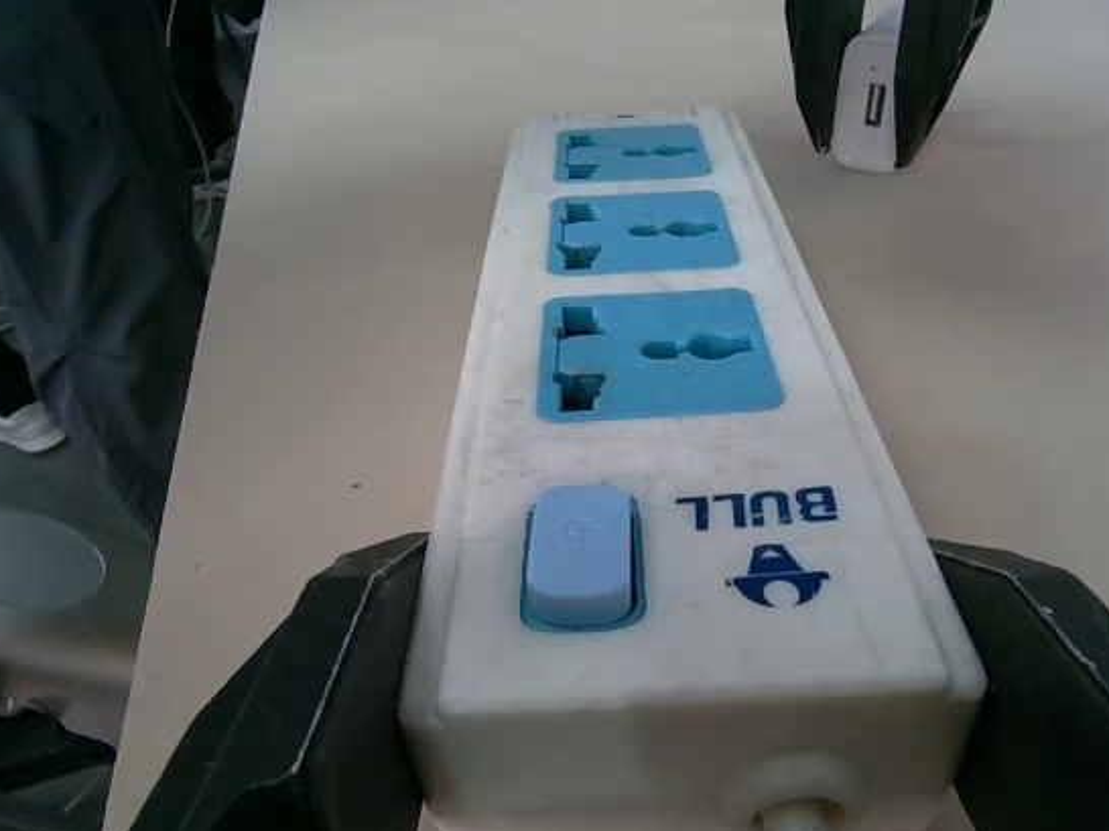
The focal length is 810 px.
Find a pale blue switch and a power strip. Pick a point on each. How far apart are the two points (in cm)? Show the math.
Pale blue switch: at (579, 578), depth ≈ 7.6 cm
Power strip: at (687, 628), depth ≈ 7.5 cm
Difference across the image ≈ 1.1 cm
Depth difference = 7.6 - 7.5 = 0.1 cm
Distance = sqrt(difference across the image^2 + depth difference^2) = sqrt(1.1^2 + 0.1^2) = 1.1 cm
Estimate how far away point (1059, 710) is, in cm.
6.4
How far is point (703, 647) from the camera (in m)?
0.074
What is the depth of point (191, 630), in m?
0.121
